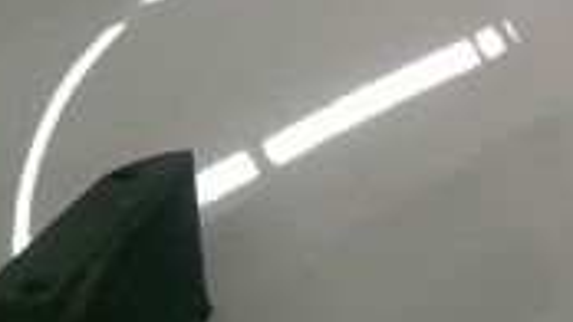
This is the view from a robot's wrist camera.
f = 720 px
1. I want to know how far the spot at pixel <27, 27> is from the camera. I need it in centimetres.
13.0 centimetres
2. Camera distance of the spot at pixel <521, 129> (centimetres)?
13.6 centimetres
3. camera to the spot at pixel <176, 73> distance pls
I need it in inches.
5.3 inches
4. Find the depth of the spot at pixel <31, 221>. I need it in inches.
5.0 inches
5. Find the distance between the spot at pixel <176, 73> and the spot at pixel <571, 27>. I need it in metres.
0.079 metres
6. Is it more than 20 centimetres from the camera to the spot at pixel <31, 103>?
no
